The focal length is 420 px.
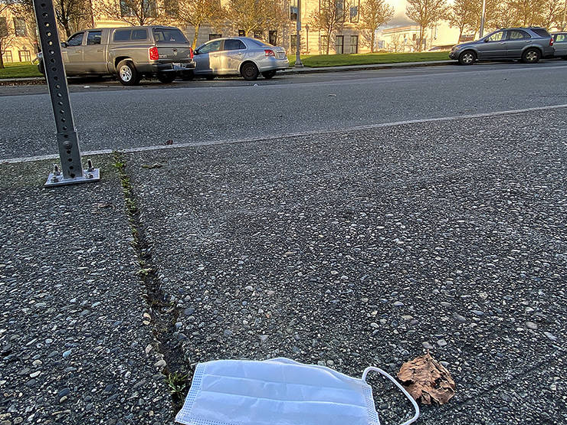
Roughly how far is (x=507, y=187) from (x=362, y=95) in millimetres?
5316

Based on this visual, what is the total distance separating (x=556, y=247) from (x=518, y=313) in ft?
1.95

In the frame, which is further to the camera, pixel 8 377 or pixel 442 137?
pixel 442 137

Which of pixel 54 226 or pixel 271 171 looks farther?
pixel 271 171

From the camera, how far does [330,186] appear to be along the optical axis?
264 centimetres

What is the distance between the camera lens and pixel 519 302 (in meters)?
1.48

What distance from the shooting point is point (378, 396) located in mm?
1130

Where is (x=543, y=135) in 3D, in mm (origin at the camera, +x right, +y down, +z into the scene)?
(2351, -720, 3799)

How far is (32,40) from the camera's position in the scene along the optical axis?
42860mm

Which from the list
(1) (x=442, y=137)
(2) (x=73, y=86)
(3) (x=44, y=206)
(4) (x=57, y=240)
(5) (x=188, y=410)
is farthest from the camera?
(2) (x=73, y=86)

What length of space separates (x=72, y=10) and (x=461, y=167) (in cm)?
2813

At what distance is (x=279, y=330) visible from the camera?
4.45ft

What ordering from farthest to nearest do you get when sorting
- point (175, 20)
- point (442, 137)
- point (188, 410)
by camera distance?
point (175, 20)
point (442, 137)
point (188, 410)

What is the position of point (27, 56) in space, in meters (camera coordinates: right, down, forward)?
(-39.19, -24.02, 61.03)

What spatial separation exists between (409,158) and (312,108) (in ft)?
9.97

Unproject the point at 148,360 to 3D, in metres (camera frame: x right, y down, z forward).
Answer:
(-0.38, 0.41, 1.24)

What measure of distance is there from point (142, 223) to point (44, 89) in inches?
442

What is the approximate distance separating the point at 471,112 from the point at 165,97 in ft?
18.1

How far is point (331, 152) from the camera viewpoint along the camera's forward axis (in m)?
3.42

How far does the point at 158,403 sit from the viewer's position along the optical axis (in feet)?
3.59

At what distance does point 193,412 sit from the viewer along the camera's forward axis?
1.07 meters

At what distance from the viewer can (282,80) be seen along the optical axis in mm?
12715
